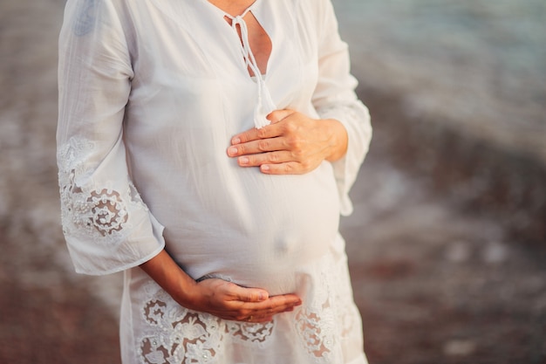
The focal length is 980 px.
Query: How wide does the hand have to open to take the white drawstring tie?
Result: 0.01 m
